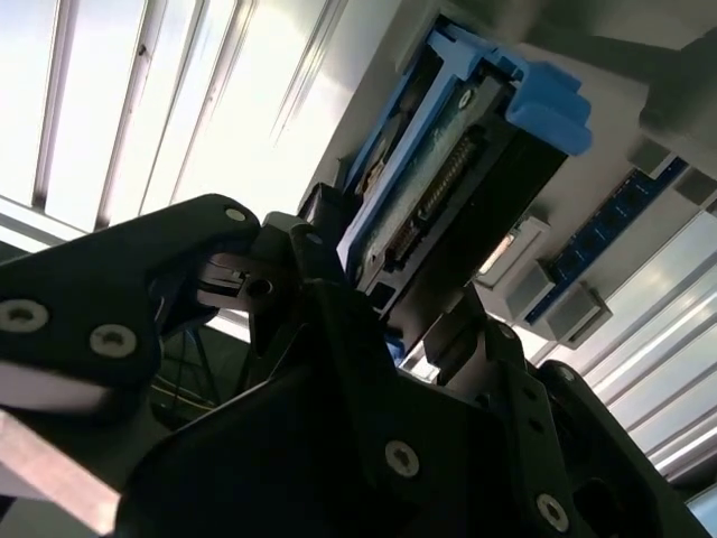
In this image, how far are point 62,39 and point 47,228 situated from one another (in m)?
0.12

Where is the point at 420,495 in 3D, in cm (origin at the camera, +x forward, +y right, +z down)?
(6.0, 0.9, 3.1)

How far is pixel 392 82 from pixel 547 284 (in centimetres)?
14.6

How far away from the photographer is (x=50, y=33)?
0.756 ft

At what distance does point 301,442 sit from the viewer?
0.07 m

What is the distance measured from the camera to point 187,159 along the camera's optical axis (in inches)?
10.45

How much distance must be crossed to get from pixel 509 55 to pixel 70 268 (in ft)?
0.32

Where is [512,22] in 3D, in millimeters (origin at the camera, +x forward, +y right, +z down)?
(213, 76, -118)

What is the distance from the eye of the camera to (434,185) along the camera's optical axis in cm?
10.6

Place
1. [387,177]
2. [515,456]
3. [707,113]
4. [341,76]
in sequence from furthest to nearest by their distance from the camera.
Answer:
1. [341,76]
2. [387,177]
3. [707,113]
4. [515,456]

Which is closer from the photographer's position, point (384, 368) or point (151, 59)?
point (384, 368)

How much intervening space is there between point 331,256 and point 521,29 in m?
0.18

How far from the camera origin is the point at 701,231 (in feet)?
0.90

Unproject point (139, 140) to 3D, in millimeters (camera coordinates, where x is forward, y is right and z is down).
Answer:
(260, -128, -75)

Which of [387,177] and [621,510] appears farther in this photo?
[387,177]

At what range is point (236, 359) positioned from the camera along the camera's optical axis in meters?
1.48

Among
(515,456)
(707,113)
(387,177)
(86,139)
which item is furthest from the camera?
(86,139)

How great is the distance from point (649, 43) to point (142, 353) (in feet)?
0.86

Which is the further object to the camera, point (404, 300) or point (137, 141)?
point (137, 141)

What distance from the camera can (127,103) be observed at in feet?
0.82

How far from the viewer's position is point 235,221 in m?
0.10

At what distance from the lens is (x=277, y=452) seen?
0.213 ft

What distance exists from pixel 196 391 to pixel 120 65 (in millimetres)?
1505
